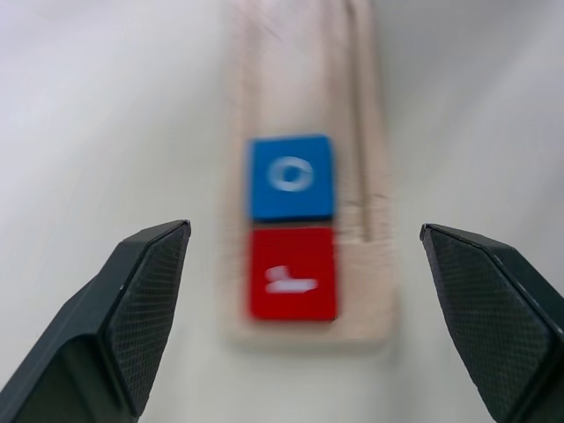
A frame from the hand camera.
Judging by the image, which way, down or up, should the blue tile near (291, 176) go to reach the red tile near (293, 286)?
down
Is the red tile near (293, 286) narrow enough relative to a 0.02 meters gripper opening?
no
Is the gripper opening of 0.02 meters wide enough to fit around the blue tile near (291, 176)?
no
